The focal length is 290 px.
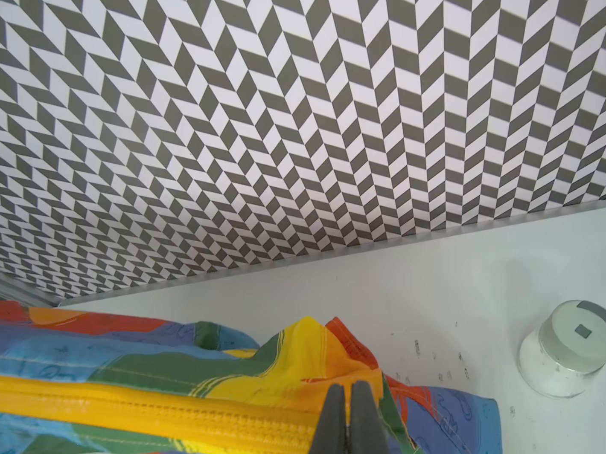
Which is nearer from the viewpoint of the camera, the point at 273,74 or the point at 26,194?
the point at 273,74

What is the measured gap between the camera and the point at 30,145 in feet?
1.43

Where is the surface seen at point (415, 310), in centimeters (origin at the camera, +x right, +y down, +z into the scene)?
(17.0, 11.6, 39.9)

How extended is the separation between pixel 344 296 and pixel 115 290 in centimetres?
55.4

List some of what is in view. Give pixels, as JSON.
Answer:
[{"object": "zipper strip", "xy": [167, 411]}]

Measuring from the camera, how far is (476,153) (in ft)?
1.23

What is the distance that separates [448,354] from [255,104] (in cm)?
38.2

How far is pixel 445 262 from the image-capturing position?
1.391ft

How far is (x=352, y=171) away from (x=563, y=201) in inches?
13.45

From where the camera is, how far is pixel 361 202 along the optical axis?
45.0 centimetres

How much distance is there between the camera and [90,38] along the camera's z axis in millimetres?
336

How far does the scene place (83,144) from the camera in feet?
1.40

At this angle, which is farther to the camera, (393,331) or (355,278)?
(355,278)

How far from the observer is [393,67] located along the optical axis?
316 mm

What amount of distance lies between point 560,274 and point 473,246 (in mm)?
115

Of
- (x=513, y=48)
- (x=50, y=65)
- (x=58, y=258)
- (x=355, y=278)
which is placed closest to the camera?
(x=513, y=48)

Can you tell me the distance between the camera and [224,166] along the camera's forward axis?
16.75 inches

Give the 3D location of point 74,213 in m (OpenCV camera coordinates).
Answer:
(-0.373, -0.019, 0.526)
